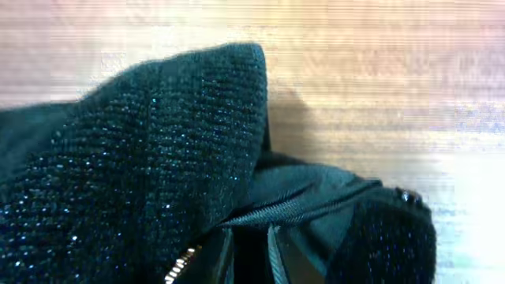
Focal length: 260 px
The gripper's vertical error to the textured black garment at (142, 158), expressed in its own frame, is 29 mm up.
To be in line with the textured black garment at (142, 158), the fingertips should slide 37 mm to the left.
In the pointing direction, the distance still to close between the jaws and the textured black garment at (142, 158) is 6 mm.
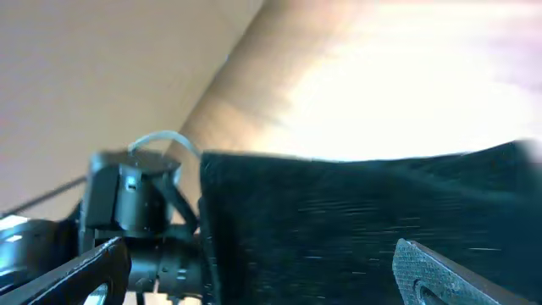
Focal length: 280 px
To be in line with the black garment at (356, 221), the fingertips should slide 82 mm to the right.
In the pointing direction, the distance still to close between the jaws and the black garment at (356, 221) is 137 mm.
